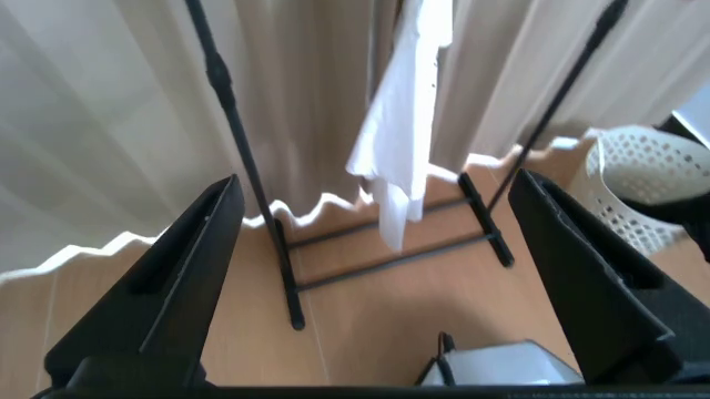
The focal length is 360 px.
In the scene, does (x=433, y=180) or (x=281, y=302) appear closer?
(x=281, y=302)

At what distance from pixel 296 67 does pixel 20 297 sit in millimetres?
1217

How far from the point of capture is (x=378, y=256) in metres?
1.28

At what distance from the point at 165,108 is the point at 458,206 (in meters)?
1.03

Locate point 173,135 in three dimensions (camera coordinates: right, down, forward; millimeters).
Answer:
(-448, -154, 911)

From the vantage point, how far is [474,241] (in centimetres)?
130.3

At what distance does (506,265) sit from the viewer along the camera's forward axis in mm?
1255

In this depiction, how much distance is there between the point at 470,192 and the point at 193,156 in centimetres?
97.5

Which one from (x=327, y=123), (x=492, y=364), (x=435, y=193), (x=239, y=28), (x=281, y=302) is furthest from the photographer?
(x=435, y=193)

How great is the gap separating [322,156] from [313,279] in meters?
0.42

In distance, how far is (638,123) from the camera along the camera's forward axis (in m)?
1.56

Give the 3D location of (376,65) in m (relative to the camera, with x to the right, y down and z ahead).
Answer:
(0.057, -0.308, 0.855)

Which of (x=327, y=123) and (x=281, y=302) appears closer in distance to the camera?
(x=327, y=123)

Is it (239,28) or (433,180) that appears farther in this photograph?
(433,180)

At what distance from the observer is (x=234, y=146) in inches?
38.44

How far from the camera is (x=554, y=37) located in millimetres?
1000

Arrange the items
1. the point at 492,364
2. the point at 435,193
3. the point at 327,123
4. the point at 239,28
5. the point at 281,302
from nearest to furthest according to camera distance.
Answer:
the point at 239,28, the point at 492,364, the point at 327,123, the point at 281,302, the point at 435,193

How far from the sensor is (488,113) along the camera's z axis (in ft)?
4.25

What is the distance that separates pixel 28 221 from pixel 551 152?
1.85 metres

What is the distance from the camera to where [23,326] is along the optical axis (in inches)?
45.10

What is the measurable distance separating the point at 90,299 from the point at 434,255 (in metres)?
1.17

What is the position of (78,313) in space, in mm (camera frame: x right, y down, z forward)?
(-896, 381, 1176)

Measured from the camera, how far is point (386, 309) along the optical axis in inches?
46.89
